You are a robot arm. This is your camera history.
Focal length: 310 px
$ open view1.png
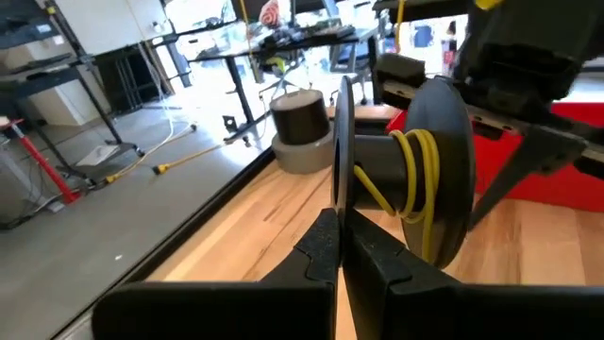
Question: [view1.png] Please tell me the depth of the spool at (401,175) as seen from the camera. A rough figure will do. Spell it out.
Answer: Twelve centimetres.

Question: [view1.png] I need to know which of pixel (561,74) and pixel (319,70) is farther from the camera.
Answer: Pixel (319,70).

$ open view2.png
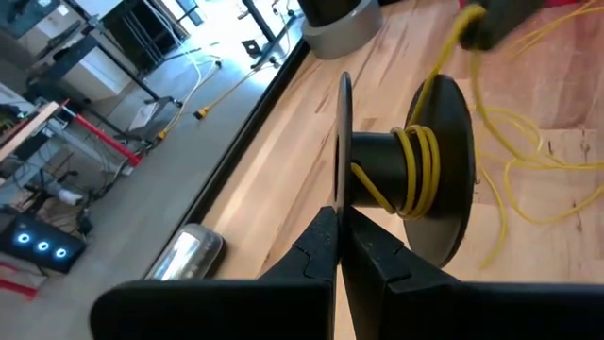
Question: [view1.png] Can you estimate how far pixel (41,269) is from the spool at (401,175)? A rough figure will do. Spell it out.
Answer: Two hundred thirty-six centimetres.

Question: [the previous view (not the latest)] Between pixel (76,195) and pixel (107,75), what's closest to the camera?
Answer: Pixel (76,195).

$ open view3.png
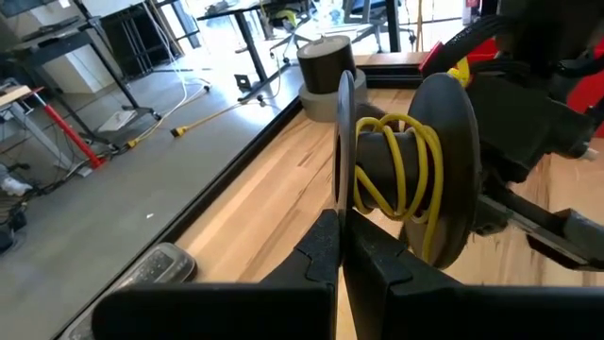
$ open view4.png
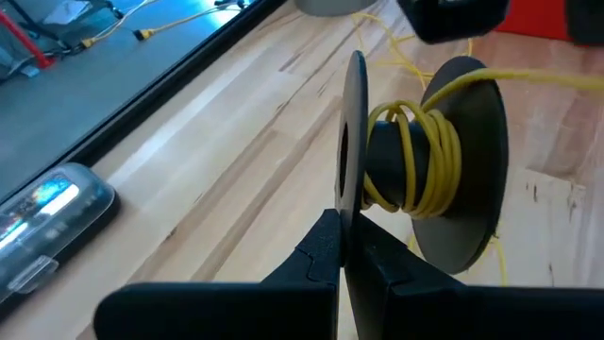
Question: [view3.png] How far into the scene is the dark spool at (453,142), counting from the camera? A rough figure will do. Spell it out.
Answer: Eleven centimetres.

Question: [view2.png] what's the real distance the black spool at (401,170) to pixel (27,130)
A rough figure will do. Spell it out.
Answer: Two hundred eighty-one centimetres.

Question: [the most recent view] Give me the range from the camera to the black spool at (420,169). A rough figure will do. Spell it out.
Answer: Eleven centimetres.

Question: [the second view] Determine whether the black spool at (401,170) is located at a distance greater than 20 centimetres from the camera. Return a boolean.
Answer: False

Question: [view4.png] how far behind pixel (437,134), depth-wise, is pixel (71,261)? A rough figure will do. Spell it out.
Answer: Fourteen centimetres.

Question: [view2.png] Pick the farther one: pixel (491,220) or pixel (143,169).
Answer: Pixel (143,169).

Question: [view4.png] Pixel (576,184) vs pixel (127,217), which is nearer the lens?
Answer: Pixel (576,184).

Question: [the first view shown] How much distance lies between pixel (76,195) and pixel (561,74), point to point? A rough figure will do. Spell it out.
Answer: Three hundred eleven centimetres.

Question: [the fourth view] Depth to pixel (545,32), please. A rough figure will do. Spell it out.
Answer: Thirty-two centimetres.

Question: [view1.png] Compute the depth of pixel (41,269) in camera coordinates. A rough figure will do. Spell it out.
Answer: One hundred seventy-seven centimetres.

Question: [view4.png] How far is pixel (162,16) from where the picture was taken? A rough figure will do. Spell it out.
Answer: Two hundred forty centimetres.

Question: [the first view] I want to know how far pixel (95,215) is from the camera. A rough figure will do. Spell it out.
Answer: Two hundred seventeen centimetres.

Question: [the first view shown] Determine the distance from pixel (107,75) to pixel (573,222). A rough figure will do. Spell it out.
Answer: Four hundred twenty-seven centimetres.

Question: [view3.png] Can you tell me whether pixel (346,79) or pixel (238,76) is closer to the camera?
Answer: Pixel (346,79).

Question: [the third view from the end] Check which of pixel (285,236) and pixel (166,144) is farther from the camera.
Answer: Pixel (166,144).

